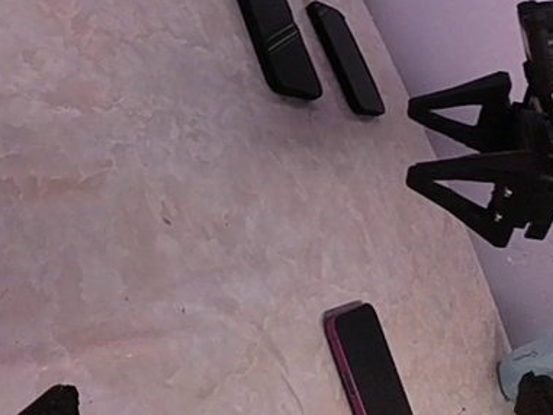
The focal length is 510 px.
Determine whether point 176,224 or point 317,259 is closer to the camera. Point 176,224
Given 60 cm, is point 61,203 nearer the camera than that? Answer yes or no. Yes
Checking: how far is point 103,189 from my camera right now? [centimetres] Roughly 26.7 cm
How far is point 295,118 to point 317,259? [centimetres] Roughly 13.3 cm
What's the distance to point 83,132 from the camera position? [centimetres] Roughly 26.9 cm
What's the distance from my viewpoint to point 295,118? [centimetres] Roughly 45.4 cm
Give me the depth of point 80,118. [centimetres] Roughly 27.0 cm
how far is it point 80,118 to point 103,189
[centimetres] Roughly 4.3 cm
